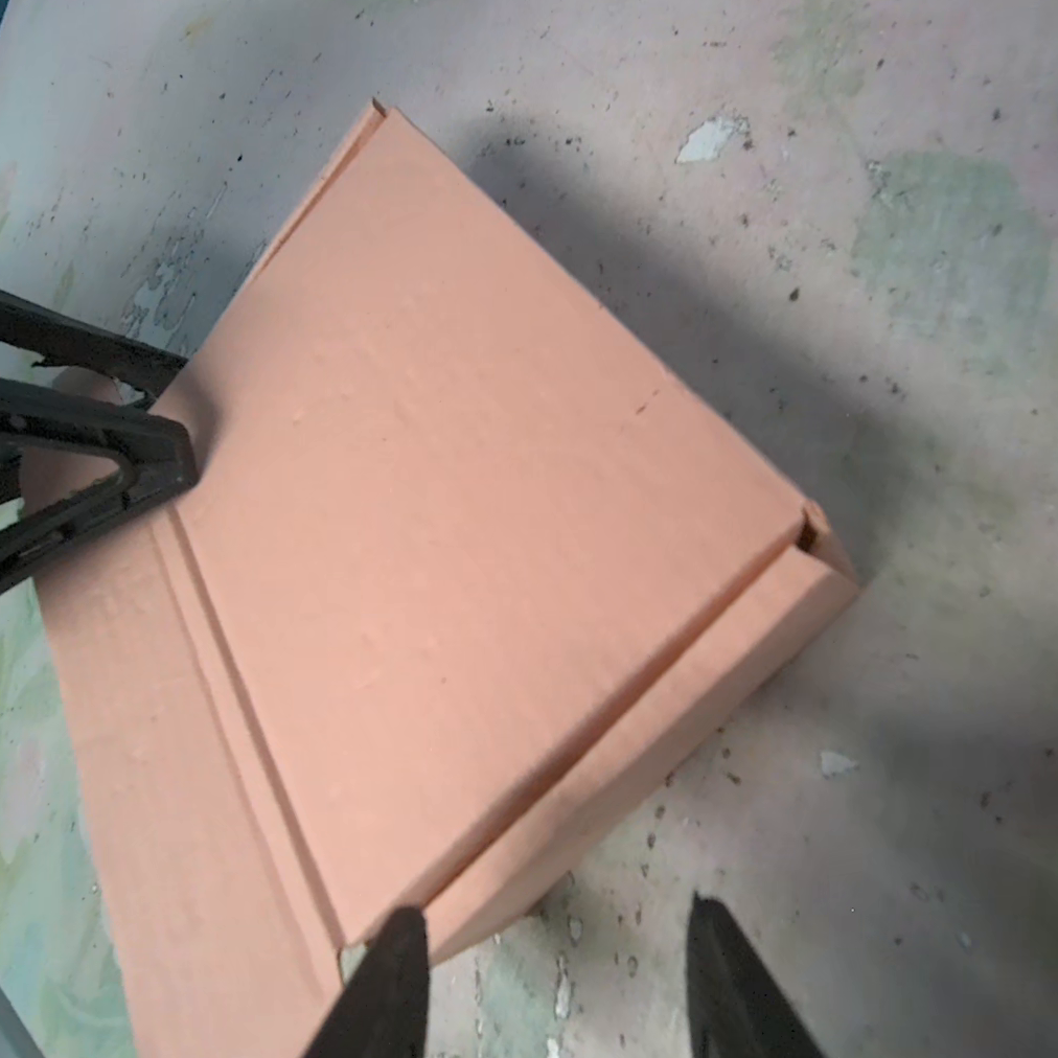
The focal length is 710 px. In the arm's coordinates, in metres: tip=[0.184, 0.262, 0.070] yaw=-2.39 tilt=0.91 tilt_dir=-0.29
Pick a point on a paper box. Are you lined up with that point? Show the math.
Paper box: pixel (476, 580)
Where the gripper would land if lowered vertically: (696, 876)
Offset right in the image ~ -0.019 m
Offset up in the image ~ 0.050 m
Image right, in the arm's axes = (cos(yaw), sin(yaw)) = (cos(-2.39), sin(-2.39)) = (-0.731, -0.683)
Image up, in the arm's axes = (-sin(yaw), cos(yaw)) = (0.683, -0.731)
Move = offset right * image right + offset up * image up = -0.019 * (-0.731, -0.683) + 0.050 * (0.683, -0.731) = (0.048, -0.024) m
New position = tip + move = (0.184, 0.262) + (0.048, -0.024) = (0.232, 0.238) m
Distance to move = sqrt(0.048**2 + (-0.024)**2) = 0.054 m
Lined up (within 0.02 m)? 0.054 >= 0.02, so no
